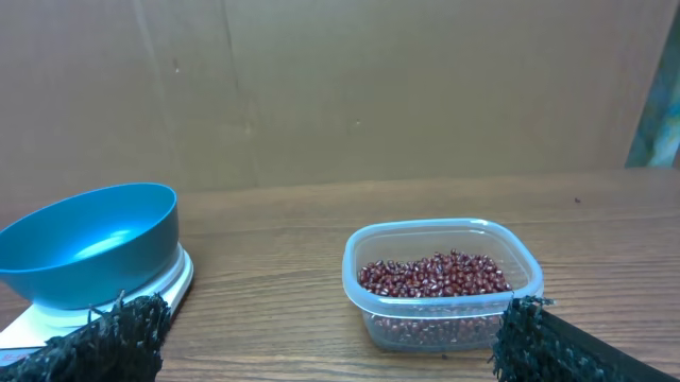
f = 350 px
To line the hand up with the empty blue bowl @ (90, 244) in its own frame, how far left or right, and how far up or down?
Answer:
Go 295 mm to the left and 158 mm down.
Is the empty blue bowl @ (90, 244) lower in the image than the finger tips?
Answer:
No.
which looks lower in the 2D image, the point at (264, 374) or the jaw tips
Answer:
In the 2D image, the point at (264, 374) appears lower than the jaw tips.
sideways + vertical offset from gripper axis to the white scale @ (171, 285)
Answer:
To center the white scale @ (171, 285) on the tool axis, the gripper moves 178 mm to the left and 175 mm down.
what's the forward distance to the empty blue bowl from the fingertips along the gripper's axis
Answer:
It's 269 mm.
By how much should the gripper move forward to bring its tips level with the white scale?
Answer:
Around 218 mm forward.
